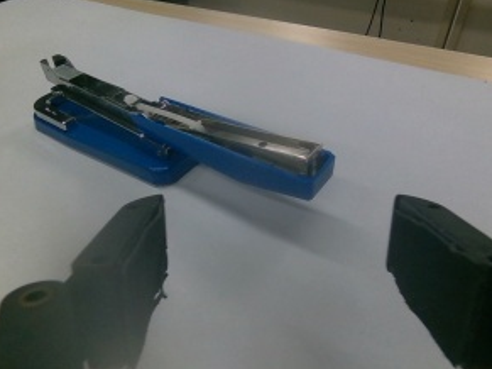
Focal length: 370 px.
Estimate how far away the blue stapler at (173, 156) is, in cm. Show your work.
Physical span: about 4.6 cm
Edges: (163, 186), (190, 107)
Span in pixels = sqrt((190 - 163)^2 + (186 - 107)^2) = 83 px
Depth = focal length * physical span / span in pixels = 370 * 4.6 / 83 = 20.5 cm
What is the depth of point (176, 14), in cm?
49.2
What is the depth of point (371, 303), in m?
0.147
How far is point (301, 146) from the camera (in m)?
0.161
